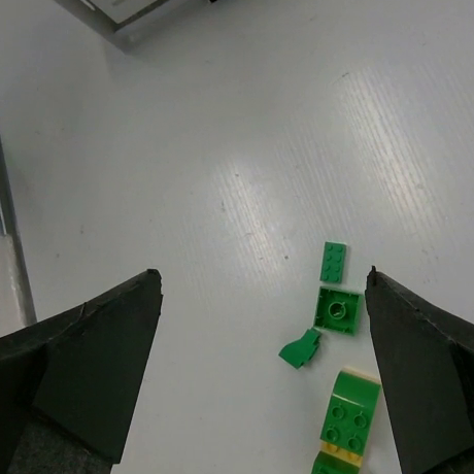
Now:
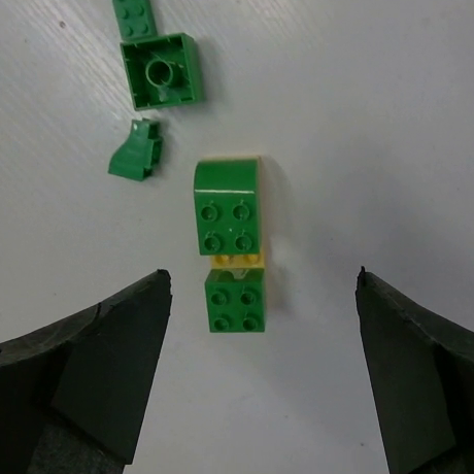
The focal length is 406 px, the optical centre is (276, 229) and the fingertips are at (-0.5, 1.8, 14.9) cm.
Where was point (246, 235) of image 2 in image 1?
[357, 439]
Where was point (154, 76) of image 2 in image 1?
[332, 310]
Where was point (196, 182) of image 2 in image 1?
[335, 386]
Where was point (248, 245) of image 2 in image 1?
[357, 447]
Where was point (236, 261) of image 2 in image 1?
[340, 453]
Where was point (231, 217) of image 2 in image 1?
[352, 422]
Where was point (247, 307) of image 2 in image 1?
out of view
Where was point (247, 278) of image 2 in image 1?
[345, 470]
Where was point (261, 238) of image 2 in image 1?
[366, 445]
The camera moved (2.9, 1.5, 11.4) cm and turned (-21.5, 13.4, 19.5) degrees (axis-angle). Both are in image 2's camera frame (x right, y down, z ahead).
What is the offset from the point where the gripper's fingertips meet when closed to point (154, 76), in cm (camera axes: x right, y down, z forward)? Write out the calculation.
In image 1: (332, 310)
Lens distortion: small
Without the rotation = (332, 310) rotated by (21.5, -13.4, -19.5) degrees = (235, 151)
Parallax in x = 235 - 154 = 81 px
Pixels from centre = 235 - 276 = -41 px
Depth = (focal length * move right - pixels from centre * move ahead) / parallax = (406 * 2.9 - (-41) * 11.4) / 81 = (1177.4 - (-467.4)) / 81 = 1644.8 / 81 = 20.3 cm
Right of the camera = (x - centre x) * depth / focal length = (154 - 276) * 20.3 / 406 = -6.1 cm
Down from the camera = (y - centre y) * depth / focal length = (76 - 229) * 20.3 / 406 = -7.7 cm
Offset = (right, down, depth) - fingertips = (-6.1, -7.7, 20.3) - (-0.5, 1.8, 14.9) = (-5.6, -9.5, 5.4) cm
Between the fingers? no
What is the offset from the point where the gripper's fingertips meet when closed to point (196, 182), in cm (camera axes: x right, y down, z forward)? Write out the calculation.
In image 1: (335, 386)
Lens distortion: small
Without the rotation = (335, 386) rotated by (21.5, -13.4, -19.5) degrees = (260, 217)
Parallax in x = 260 - 196 = 64 px
Pixels from centre = 260 - 276 = -16 px
Depth = (focal length * move right - pixels from centre * move ahead) / parallax = (406 * 2.9 - (-16) * 11.4) / 64 = (1177.4 - (-182.4)) / 64 = 1359.8 / 64 = 21.2 cm
Right of the camera = (x - centre x) * depth / focal length = (196 - 276) * 21.2 / 406 = -4.2 cm
Down from the camera = (y - centre y) * depth / focal length = (182 - 229) * 21.2 / 406 = -2.5 cm
Offset = (right, down, depth) - fingertips = (-4.2, -2.5, 21.2) - (-0.5, 1.8, 14.9) = (-3.7, -4.3, 6.3) cm
Between the fingers? no
